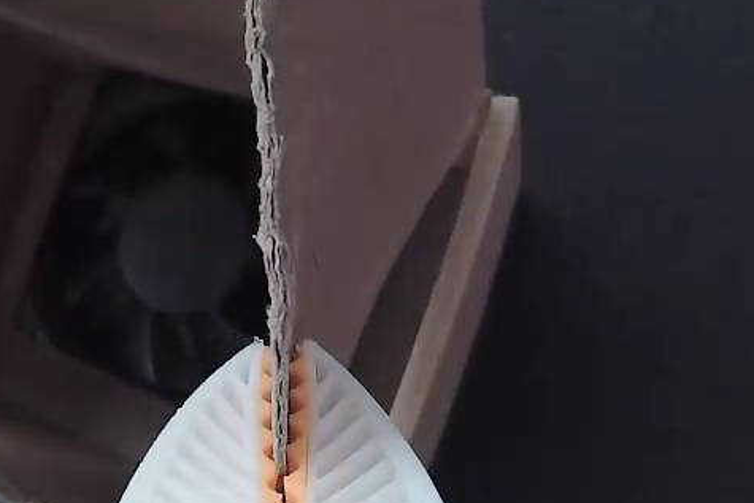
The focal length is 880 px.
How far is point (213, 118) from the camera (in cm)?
26.7
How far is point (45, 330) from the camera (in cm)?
26.9
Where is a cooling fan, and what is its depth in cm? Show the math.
Location: (153, 257)
Edge pixels: (130, 379), (196, 91)
Apparent size = sqrt((196 - 130)^2 + (379 - 91)^2) = 295 px
True size: about 9.1 cm
Distance = focal length * true size / apparent size = 880 * 9.1 / 295 = 27.1 cm
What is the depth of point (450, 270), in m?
0.174
